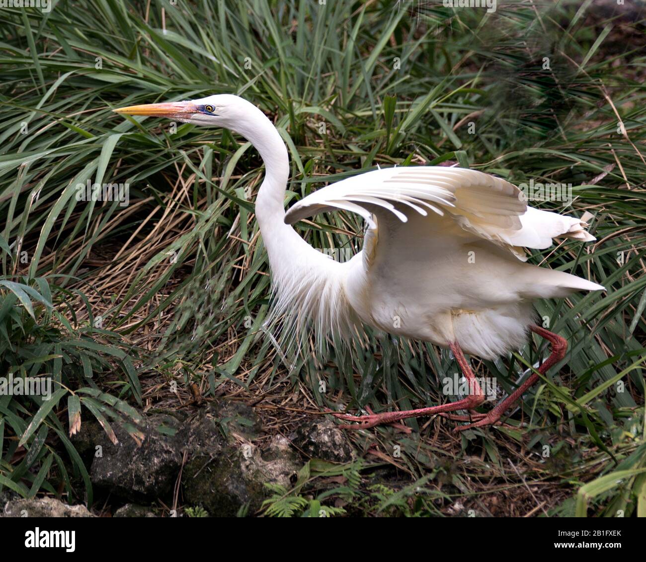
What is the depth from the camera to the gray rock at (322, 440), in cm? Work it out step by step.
Opposite edges: (290, 440), (348, 440)
True size across the line of sight ≈ 23.0 cm
Size in the image = 348 − 290 = 58 px
Focal length ≈ 720 px
Distance = focal length × true size / size in the image = 720 × 23.0 / 58 = 285.5 cm
